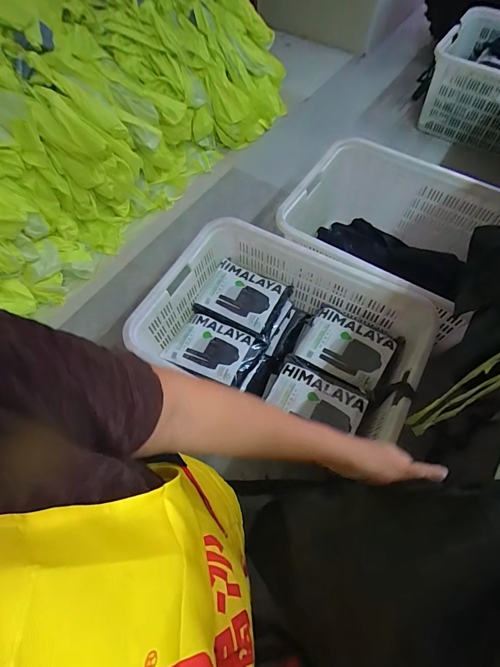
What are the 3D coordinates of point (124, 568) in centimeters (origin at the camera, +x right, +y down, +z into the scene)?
(-6.2, 11.6, 17.4)

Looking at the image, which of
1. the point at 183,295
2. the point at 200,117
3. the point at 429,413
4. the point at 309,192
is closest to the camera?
the point at 429,413

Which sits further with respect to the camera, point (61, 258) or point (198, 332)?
point (61, 258)

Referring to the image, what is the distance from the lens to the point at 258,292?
1.264 m

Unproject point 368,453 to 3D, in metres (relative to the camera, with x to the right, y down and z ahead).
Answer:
(0.136, 0.138, 0.402)

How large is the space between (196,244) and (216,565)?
3.363ft

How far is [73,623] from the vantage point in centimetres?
14.1

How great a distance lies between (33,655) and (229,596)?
0.241 m

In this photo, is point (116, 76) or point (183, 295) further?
point (116, 76)

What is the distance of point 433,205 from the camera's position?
143.7 centimetres

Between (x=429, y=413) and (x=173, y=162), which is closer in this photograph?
(x=429, y=413)

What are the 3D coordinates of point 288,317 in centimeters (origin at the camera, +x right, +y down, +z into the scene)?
(14.6, -6.0, 133.7)

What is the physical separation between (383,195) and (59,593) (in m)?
1.684

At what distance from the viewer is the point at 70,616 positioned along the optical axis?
0.463 feet

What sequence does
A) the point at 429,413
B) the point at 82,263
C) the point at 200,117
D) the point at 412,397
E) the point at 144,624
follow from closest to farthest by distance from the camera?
the point at 144,624 → the point at 429,413 → the point at 412,397 → the point at 82,263 → the point at 200,117

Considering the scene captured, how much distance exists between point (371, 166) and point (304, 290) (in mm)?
595

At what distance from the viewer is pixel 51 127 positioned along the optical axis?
4.150ft

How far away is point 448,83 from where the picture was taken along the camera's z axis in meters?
1.828

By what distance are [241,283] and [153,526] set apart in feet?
3.626

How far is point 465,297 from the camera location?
2.534 ft

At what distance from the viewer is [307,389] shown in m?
1.092

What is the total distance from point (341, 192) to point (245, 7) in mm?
1347

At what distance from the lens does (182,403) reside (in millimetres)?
330
